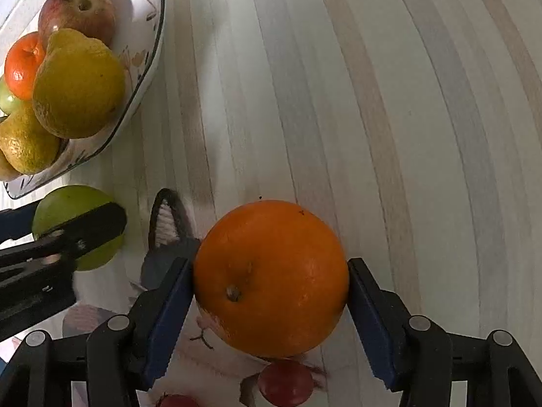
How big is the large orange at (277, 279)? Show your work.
Physical size ~ 5.3 cm
Edges: (193, 279), (348, 279)
Apparent size = 348 - 193 = 155 px
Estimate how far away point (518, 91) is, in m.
0.100
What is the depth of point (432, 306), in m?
0.113
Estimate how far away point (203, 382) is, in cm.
15.7
